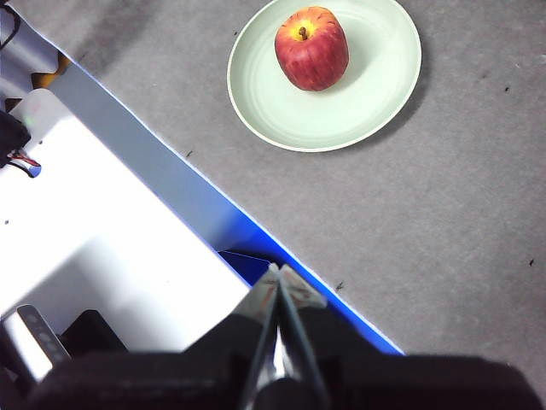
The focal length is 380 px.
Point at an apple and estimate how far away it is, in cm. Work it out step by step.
Position in the image: (311, 50)
Edge pixels: (282, 67), (343, 30)
Apparent size = √((343 − 282)² + (67 − 30)²) = 71 px
Real size ≈ 6.6 cm
Depth = focal length × real size ÷ apparent size = 380 × 6.6 ÷ 71 = 35.3 cm
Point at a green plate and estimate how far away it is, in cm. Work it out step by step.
Position in the image: (296, 120)
Edge pixels: (227, 75), (417, 75)
Apparent size = 417 − 227 = 190 px
Real size ≈ 20.1 cm
Depth = focal length × real size ÷ apparent size = 380 × 20.1 ÷ 190 = 40.2 cm
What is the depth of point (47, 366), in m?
0.32
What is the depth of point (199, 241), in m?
0.40
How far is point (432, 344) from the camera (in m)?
0.33
